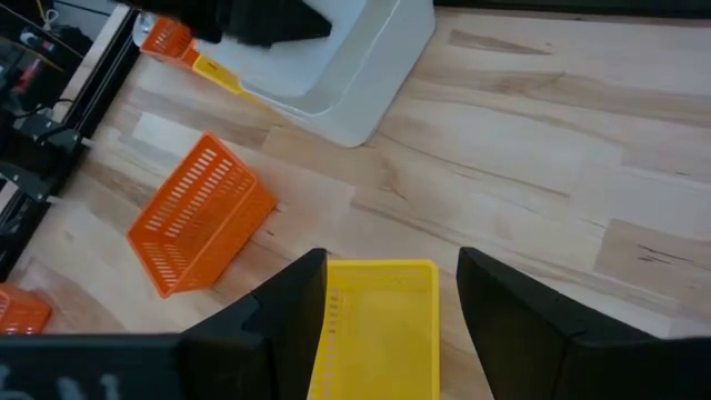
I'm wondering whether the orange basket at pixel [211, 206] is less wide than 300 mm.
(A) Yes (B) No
(A)
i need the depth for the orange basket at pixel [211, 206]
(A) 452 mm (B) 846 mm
(A)
